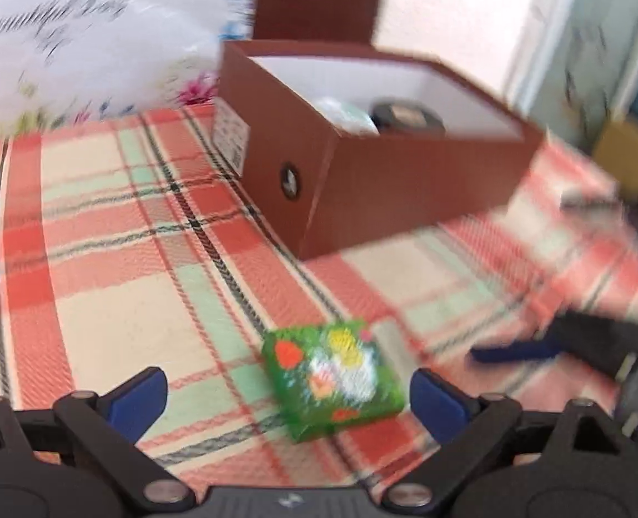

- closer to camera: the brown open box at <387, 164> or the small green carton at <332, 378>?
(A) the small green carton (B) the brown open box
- (A) the small green carton
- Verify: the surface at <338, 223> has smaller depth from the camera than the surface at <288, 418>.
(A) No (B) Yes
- (A) No
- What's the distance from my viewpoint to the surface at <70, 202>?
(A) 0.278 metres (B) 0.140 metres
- (A) 0.278 metres
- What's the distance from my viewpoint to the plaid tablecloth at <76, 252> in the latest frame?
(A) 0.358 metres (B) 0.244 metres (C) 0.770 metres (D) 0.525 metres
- (B) 0.244 metres
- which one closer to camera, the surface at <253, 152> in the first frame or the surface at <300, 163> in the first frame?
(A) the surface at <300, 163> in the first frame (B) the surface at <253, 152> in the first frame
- (A) the surface at <300, 163> in the first frame
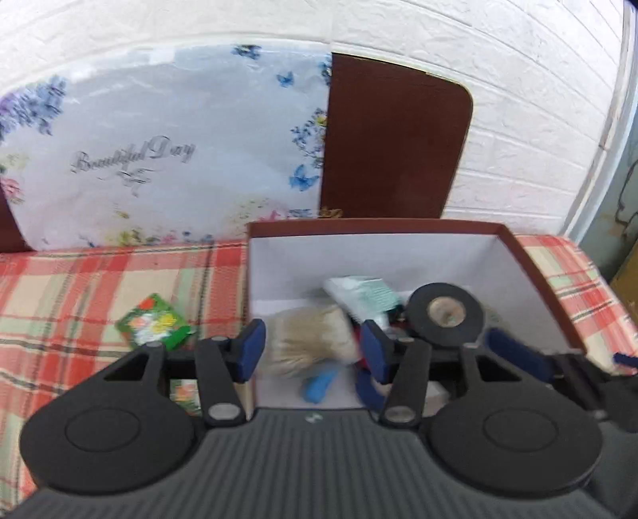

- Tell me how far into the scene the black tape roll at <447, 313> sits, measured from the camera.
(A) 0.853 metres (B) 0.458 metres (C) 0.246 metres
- (C) 0.246 metres
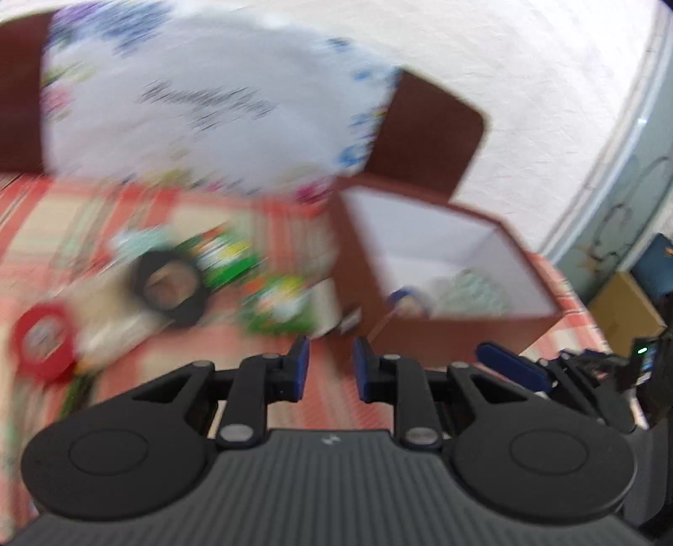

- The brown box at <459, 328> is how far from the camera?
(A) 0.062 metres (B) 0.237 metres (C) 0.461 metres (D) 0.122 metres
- (B) 0.237 metres
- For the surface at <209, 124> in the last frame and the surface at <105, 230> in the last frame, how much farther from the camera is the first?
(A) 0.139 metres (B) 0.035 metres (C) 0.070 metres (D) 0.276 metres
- (C) 0.070 metres
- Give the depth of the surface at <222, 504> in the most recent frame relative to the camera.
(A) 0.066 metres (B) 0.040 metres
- (B) 0.040 metres
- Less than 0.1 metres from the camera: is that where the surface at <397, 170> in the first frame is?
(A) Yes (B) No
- (B) No
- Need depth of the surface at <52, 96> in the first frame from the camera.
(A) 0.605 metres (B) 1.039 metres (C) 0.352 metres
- (C) 0.352 metres
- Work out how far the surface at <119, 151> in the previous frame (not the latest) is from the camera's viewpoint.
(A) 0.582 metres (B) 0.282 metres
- (B) 0.282 metres
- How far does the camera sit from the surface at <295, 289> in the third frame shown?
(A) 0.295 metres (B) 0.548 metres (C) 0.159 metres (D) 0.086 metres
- (A) 0.295 metres
